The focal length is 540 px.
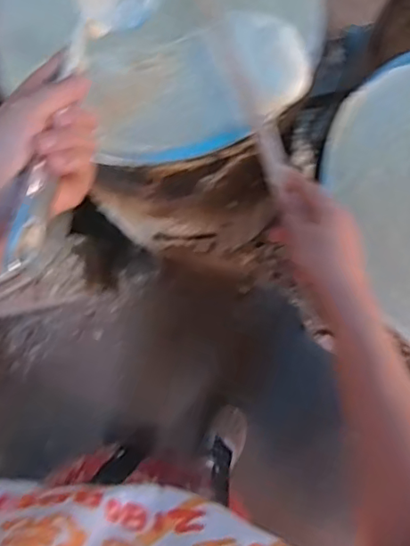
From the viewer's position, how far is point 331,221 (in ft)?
1.552

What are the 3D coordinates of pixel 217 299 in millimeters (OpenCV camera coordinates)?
(37, 55, 1395)

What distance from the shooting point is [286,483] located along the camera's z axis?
1.290 m

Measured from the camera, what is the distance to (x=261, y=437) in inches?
52.28

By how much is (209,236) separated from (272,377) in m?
0.581

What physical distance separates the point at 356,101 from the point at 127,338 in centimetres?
98.1

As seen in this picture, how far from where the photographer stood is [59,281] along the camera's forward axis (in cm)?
106.4

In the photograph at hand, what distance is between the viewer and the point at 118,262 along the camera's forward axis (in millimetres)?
1384

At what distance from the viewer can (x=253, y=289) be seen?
1372mm

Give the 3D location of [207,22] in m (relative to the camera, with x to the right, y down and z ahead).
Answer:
(0.003, -0.276, 0.562)

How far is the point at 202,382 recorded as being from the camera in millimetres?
1386

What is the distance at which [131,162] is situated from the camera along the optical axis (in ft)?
1.817

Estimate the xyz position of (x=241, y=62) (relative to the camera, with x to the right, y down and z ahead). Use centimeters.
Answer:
(4.0, -22.4, 54.7)

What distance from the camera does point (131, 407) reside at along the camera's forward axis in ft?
4.612

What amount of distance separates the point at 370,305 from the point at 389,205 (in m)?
0.170

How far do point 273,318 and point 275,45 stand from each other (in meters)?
0.887
